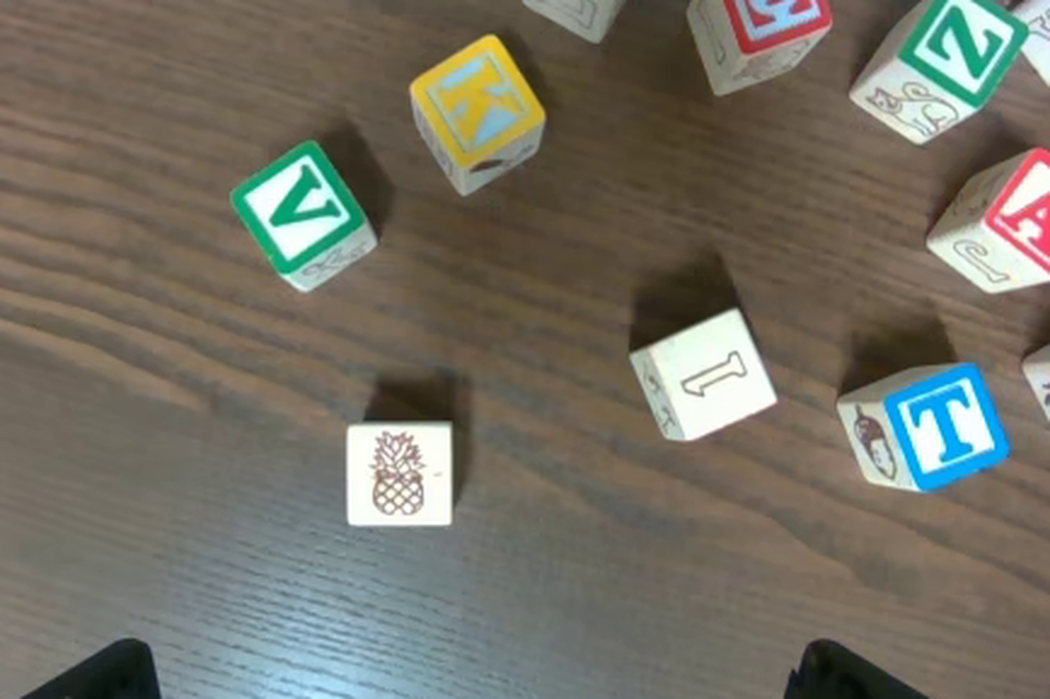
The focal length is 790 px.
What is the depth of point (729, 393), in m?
0.23
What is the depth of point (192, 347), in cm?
25.9
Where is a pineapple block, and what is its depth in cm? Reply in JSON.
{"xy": [400, 451], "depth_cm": 22.8}
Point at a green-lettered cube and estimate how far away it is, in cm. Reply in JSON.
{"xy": [298, 206], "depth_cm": 22.8}
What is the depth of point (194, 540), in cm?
25.9
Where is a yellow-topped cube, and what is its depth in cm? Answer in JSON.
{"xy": [480, 117], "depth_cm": 22.8}
